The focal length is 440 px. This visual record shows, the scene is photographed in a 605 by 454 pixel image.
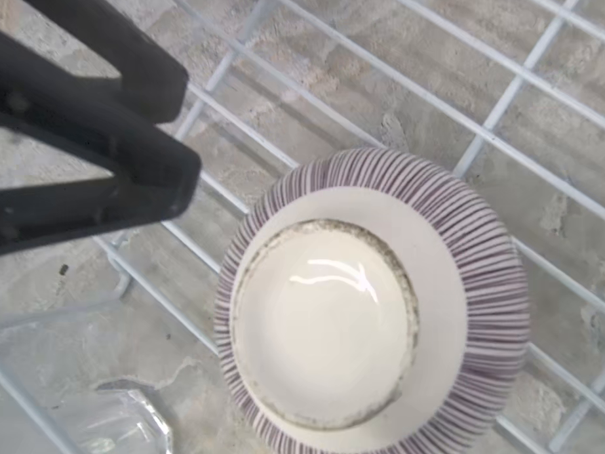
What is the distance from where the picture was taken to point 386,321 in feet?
0.333

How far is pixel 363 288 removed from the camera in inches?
4.09

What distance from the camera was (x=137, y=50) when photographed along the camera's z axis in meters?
0.116

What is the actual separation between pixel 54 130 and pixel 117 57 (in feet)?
0.134

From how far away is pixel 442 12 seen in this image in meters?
0.193

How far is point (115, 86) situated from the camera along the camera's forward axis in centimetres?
12.2

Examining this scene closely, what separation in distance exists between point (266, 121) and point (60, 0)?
0.118m

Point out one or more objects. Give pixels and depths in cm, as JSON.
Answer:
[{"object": "small purple-striped bowl", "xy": [368, 313], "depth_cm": 10.3}]

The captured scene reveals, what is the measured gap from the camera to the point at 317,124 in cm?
21.0

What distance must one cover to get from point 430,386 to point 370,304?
27 mm

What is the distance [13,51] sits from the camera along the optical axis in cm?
7.5

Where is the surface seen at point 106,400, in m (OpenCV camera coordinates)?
(-0.090, 0.078, 0.228)

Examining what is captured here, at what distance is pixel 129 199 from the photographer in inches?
3.75

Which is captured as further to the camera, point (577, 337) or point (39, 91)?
point (577, 337)

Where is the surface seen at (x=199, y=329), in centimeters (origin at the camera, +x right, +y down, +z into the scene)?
(-4.6, 4.6, 21.9)

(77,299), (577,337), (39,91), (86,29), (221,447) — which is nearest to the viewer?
(39,91)

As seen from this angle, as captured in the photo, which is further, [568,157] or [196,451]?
[196,451]
